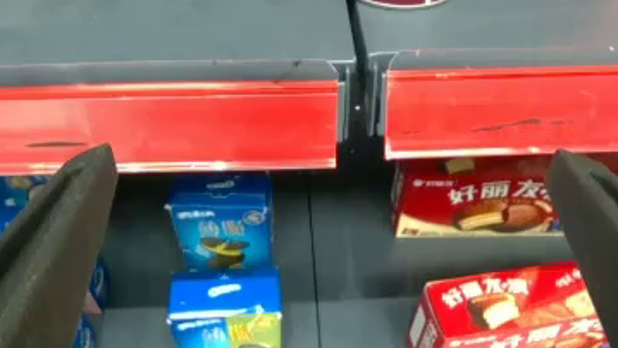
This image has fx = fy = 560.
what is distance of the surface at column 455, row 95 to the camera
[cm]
25.6
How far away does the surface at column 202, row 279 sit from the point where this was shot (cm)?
50.3
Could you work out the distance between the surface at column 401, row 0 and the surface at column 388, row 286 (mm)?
437
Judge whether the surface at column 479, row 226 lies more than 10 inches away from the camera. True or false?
True
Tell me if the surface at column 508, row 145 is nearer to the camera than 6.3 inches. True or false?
False
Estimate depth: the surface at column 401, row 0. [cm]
27.4
